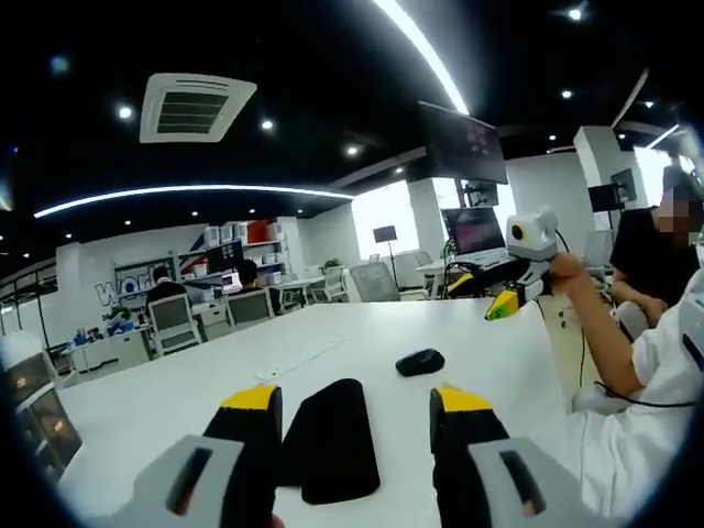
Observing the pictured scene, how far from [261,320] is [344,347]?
5.379 ft

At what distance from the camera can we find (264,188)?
12.021 ft

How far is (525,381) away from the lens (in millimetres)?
278

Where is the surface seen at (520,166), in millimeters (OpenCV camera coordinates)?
(3183, -2180, 3245)

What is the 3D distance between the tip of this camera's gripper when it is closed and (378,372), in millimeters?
359

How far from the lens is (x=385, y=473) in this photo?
19.3 centimetres

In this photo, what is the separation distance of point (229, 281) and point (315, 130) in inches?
94.61

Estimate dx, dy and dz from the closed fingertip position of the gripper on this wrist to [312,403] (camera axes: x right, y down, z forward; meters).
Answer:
(-0.072, 0.163, 0.231)

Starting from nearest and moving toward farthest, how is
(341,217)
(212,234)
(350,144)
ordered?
(350,144), (212,234), (341,217)

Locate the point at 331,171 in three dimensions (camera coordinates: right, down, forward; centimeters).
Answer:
(-49.6, -217.8, 429.2)

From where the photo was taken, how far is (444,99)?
2189 millimetres

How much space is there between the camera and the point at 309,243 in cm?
668.7

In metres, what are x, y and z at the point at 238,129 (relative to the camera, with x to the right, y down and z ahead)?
(-1.494, -1.898, 2.195)

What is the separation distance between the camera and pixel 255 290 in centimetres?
192.8

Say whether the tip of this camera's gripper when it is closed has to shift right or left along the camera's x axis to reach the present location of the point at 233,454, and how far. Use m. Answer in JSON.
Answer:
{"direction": "left", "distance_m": 0.035}

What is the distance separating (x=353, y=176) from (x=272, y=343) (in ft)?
15.220

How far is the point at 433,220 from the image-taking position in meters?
4.879

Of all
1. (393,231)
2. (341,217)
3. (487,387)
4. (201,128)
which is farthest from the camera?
(341,217)

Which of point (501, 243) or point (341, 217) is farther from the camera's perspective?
point (341, 217)

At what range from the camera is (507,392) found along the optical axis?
27.2cm

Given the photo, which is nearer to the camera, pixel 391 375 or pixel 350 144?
pixel 391 375

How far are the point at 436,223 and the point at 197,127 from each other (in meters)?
4.737

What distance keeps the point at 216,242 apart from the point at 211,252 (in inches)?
72.43

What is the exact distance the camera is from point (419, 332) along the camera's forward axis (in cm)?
62.9

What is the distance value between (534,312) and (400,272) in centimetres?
505.1

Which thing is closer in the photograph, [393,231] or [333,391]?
[333,391]

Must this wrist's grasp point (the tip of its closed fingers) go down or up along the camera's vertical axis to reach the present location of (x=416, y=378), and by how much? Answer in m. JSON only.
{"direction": "down", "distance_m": 0.136}
